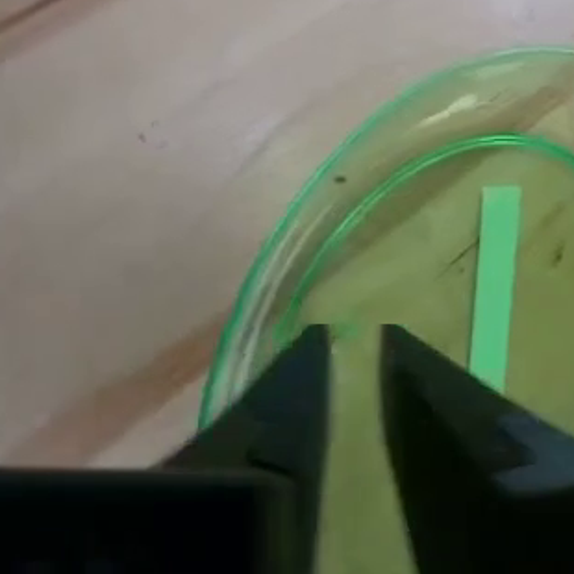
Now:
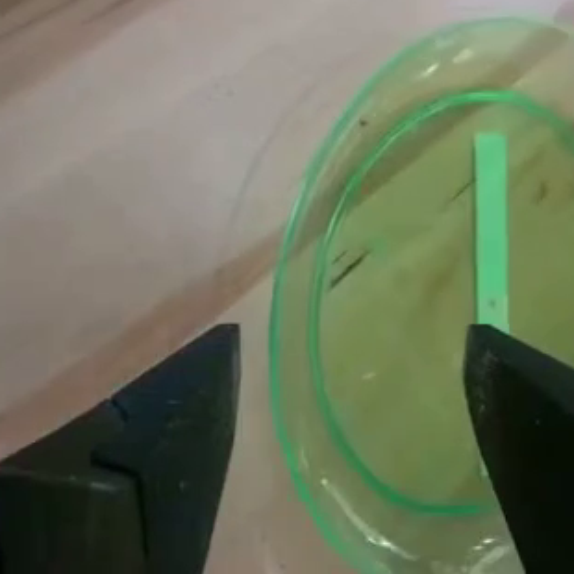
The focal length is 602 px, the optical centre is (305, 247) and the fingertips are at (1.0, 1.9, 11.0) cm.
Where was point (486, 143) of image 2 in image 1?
[496, 197]
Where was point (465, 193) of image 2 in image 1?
[466, 257]
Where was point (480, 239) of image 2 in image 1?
[479, 308]
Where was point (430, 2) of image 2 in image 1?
[439, 24]
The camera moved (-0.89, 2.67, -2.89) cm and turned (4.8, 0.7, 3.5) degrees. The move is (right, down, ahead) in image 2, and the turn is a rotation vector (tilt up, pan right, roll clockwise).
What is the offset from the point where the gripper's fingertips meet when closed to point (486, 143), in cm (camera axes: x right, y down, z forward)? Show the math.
Same point in image 1: (496, 197)
Lens distortion: small
With the camera's turn undone = (496, 197) rotated by (-4.8, -0.7, -3.5) degrees = (485, 236)
Parallax in y = 236 - 143 = 93 px
Pixels from centre = 236 - 247 = -11 px
Depth = (focal length * move down - pixels from centre * move ahead) / parallax = (602 * 2.67 - (-11) * (-2.89)) / 93 = (1607.34 - 31.79) / 93 = 1575.55 / 93 = 16.9 cm
Right of the camera = (x - centre x) * depth / focal length = (486 - 305) * 16.9 / 602 = 5.1 cm
Down from the camera = (y - centre y) * depth / focal length = (143 - 247) * 16.9 / 602 = -2.9 cm
From the fingertips = (right, down, depth) - fingertips = (5.1, -2.9, 16.9) - (1.0, 1.9, 11.0) = (4.1, -4.8, 5.9) cm
Between the fingers? no
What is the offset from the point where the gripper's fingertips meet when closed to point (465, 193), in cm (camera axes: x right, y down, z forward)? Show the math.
Same point in image 1: (466, 257)
Lens distortion: small
With the camera's turn undone = (466, 257) rotated by (-4.8, -0.7, -3.5) degrees = (461, 298)
Parallax in y = 298 - 193 = 105 px
Pixels from centre = 298 - 247 = 51 px
Depth = (focal length * move down - pixels from centre * move ahead) / parallax = (602 * 2.67 - 51 * (-2.89)) / 105 = (1607.34 - (-147.39)) / 105 = 1754.73 / 105 = 16.7 cm
Right of the camera = (x - centre x) * depth / focal length = (465 - 305) * 16.7 / 602 = 4.4 cm
Down from the camera = (y - centre y) * depth / focal length = (193 - 247) * 16.7 / 602 = -1.5 cm
From the fingertips = (right, down, depth) - fingertips = (4.4, -1.5, 16.7) - (1.0, 1.9, 11.0) = (3.4, -3.4, 5.7) cm
Between the fingers? no
